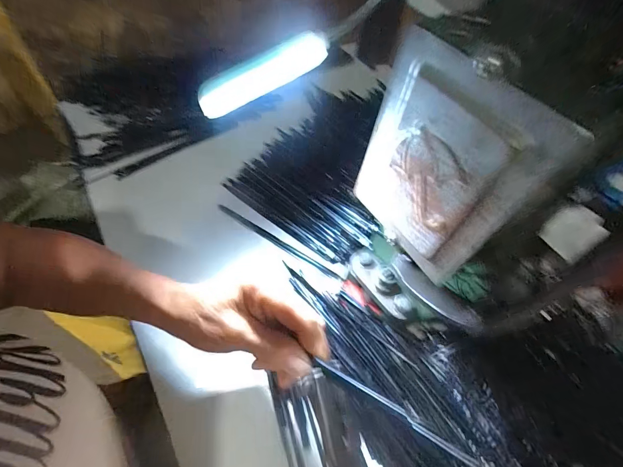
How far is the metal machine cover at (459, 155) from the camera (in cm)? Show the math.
Opposite edges: (401, 44), (583, 158)
Real size ≈ 11.9 cm
Size in the image = √((583 − 401)² + (158 − 44)²) = 215 px
Focal length ≈ 320 px
Distance from the camera = focal length × real size ÷ size in the image = 320 × 11.9 ÷ 215 = 17.7 cm
